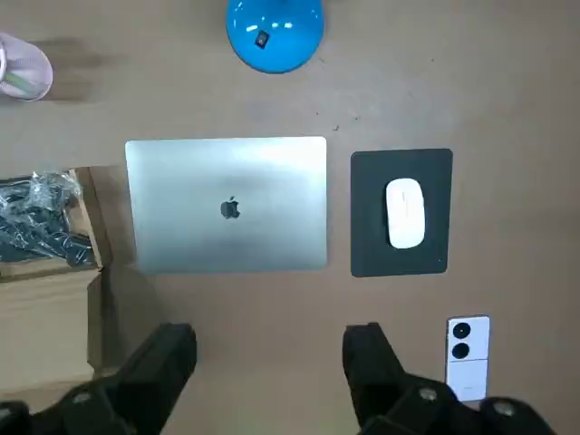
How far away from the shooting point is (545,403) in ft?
2.145

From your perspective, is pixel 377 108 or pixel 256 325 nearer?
pixel 377 108

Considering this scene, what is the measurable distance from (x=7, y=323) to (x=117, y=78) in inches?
15.98

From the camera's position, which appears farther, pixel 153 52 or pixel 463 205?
pixel 463 205

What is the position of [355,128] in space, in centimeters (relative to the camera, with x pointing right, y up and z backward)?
(9.7, 14.3, -53.9)

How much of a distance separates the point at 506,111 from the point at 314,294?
0.422m

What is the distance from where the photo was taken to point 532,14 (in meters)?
0.514

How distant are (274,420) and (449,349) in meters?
0.344

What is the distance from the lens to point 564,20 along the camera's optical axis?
517mm

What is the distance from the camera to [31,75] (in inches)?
18.50

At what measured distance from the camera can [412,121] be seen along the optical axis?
540mm

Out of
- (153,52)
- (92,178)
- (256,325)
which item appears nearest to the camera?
(153,52)

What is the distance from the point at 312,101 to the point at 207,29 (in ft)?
0.598

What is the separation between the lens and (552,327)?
622mm

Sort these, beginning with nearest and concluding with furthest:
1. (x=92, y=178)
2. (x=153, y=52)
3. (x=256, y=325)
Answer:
(x=153, y=52) → (x=92, y=178) → (x=256, y=325)

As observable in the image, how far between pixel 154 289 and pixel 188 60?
1.200 ft

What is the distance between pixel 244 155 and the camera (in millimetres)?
539

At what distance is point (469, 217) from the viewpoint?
0.575 meters

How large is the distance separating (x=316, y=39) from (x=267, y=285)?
15.25 inches

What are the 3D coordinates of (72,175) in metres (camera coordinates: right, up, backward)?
(-0.311, 0.065, -0.492)

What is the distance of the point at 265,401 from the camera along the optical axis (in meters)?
0.634

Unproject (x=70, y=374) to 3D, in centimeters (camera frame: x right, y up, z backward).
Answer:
(-32.6, -22.5, -50.9)
